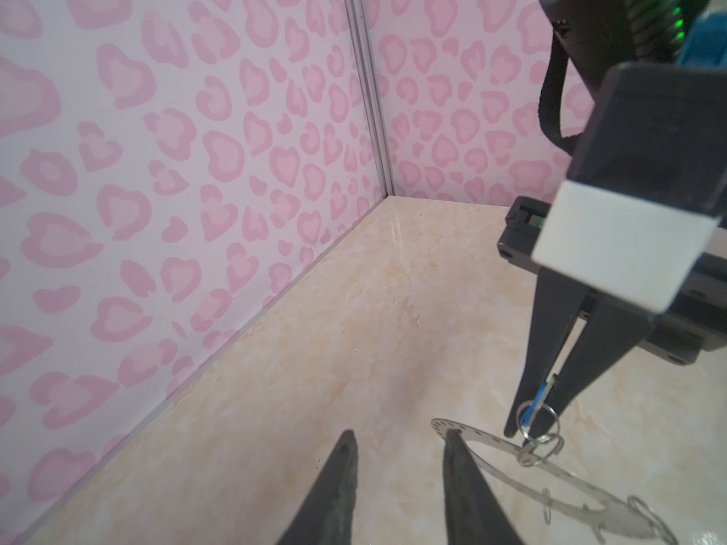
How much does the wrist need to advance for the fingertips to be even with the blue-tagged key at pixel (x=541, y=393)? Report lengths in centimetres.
3.8 cm
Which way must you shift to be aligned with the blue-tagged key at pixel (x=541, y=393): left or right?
right
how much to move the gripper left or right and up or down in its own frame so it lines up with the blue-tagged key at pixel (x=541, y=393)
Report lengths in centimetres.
right by 6.5 cm / down by 2.1 cm
